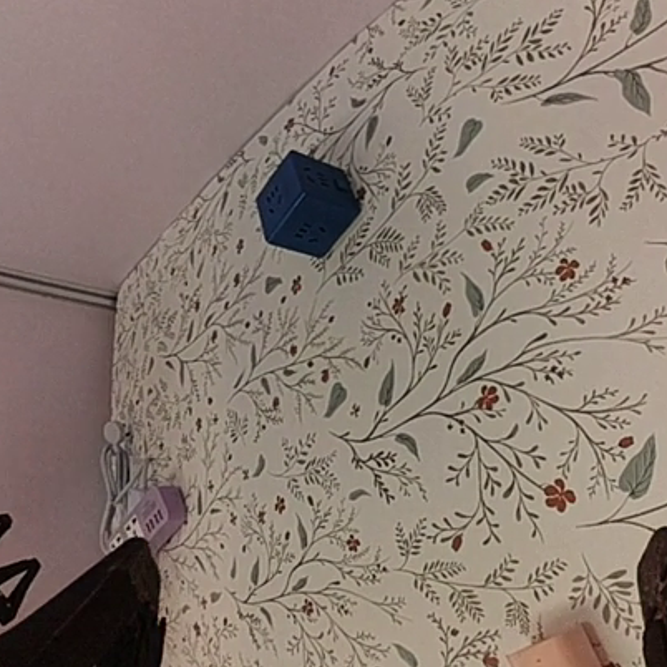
Say the depth of the blue cube seen at 307,203.

43.6 centimetres

The gripper needs to line up with the blue cube seen at 307,203; what side-to-side move does that take?

left: 6.5 centimetres

